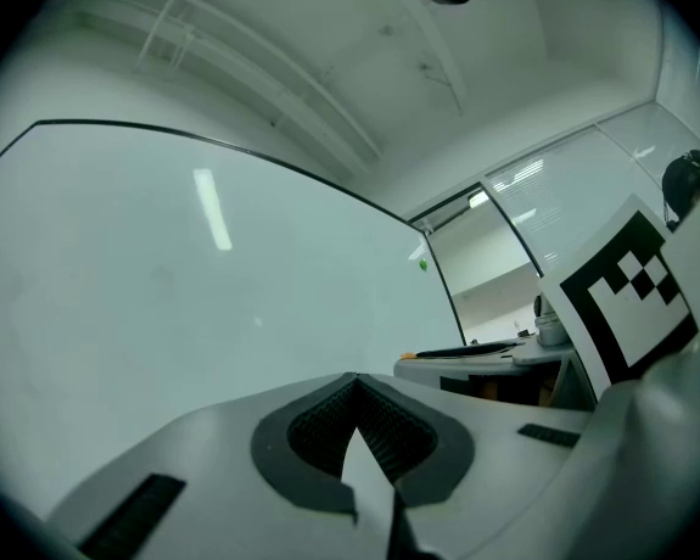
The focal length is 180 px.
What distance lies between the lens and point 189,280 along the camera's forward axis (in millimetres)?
161

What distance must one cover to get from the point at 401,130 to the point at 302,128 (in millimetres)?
1152

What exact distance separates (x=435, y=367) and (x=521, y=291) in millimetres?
3306

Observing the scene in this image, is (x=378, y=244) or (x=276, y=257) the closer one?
(x=276, y=257)

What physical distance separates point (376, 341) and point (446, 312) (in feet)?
0.880

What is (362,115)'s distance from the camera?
165.9 cm

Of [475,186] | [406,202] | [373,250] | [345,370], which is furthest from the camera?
[406,202]

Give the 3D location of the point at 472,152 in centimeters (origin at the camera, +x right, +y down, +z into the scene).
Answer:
(105.7, -111.2, 122.7)

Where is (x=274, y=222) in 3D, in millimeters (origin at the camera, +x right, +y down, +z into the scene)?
(-114, -88, 261)

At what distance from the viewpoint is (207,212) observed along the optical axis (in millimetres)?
203

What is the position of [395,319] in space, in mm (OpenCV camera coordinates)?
(80, 71, 317)

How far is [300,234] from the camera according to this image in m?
0.280

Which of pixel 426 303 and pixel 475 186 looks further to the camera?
pixel 475 186

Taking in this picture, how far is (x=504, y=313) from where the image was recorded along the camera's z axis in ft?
7.594

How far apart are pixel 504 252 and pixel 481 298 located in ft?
2.682

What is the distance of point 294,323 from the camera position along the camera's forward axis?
21.2cm

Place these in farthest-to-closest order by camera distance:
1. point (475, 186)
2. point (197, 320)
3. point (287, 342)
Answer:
point (475, 186) → point (287, 342) → point (197, 320)

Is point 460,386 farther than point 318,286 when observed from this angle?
No

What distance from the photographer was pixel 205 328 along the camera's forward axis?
0.153 m

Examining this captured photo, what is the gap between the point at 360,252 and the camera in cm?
34.7

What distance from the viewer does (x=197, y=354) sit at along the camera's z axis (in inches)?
5.43

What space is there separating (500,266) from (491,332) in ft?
3.448

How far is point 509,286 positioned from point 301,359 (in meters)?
3.315
